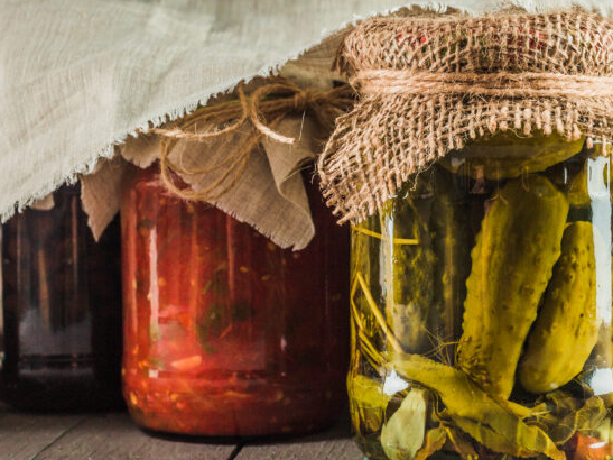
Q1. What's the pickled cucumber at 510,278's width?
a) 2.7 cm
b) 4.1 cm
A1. a

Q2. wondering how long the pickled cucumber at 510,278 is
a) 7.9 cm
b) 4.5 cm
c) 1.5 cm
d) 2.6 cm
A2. a

